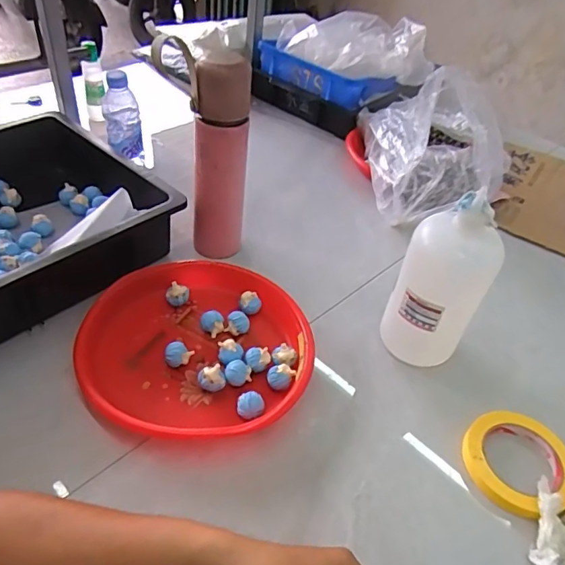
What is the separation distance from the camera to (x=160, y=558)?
34.9 cm

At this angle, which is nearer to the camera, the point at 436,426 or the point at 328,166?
the point at 436,426

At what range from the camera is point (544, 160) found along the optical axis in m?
0.998

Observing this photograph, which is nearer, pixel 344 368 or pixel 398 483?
pixel 398 483

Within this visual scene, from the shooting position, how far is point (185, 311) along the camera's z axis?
61.0cm

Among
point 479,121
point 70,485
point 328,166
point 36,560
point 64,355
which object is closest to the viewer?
point 36,560

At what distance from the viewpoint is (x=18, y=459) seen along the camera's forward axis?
458 millimetres

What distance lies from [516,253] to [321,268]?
0.308m

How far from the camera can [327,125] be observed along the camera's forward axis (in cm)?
98.8

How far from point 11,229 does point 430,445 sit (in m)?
0.584

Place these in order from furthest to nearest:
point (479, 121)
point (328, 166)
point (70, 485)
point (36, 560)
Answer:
point (328, 166) > point (479, 121) > point (70, 485) > point (36, 560)

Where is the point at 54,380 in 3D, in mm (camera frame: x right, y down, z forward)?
(-243, 105, 521)

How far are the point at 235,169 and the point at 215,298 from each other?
0.160m

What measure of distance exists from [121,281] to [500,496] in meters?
0.470

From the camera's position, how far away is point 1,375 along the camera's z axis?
519 mm

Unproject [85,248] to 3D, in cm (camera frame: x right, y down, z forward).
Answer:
(-21.7, -3.7, 54.5)

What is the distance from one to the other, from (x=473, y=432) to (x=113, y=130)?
0.665 metres

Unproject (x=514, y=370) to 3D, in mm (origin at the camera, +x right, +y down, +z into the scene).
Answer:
(279, 106, 611)

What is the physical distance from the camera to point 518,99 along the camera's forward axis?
207.3 centimetres

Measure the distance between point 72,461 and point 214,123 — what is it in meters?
0.388

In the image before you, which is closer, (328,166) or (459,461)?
(459,461)

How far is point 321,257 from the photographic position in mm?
724

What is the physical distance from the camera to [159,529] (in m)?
0.360
